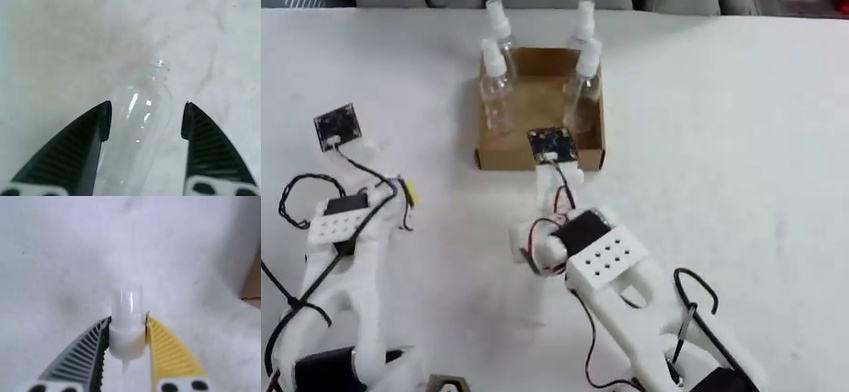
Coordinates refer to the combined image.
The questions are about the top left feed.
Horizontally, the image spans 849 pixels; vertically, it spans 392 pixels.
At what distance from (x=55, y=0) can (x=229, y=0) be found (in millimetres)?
120

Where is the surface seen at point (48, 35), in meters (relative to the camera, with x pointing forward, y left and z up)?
(0.179, 0.061, 0.046)

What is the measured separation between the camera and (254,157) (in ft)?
0.57

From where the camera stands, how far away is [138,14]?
0.553 feet

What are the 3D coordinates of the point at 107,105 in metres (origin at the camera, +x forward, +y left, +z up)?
(0.134, 0.013, -0.004)

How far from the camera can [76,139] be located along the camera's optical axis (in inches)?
4.22

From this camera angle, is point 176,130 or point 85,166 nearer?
point 85,166

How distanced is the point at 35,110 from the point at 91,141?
0.349 feet

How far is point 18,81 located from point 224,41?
0.16 meters

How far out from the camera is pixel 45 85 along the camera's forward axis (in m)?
0.19

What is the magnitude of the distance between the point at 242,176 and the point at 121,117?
11.2cm

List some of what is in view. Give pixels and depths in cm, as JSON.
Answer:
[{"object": "uncapped bottle", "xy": [137, 134], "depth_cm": 18.6}, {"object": "table", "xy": [37, 21], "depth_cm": 17.8}]

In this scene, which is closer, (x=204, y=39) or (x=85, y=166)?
(x=85, y=166)

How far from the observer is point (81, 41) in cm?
17.7

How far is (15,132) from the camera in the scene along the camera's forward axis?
202mm

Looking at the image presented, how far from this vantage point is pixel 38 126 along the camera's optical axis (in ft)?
0.65

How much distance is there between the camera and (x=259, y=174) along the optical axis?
176 mm
